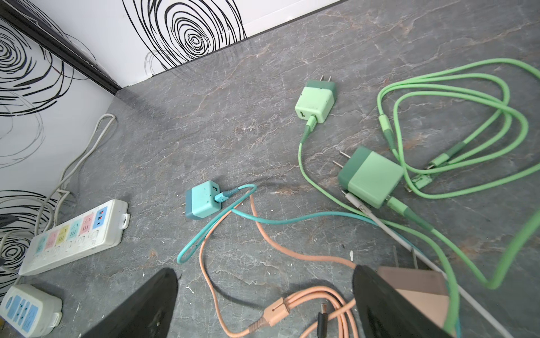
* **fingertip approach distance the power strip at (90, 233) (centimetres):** 20.5
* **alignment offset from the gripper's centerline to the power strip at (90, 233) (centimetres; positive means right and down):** -33.3, 17.6
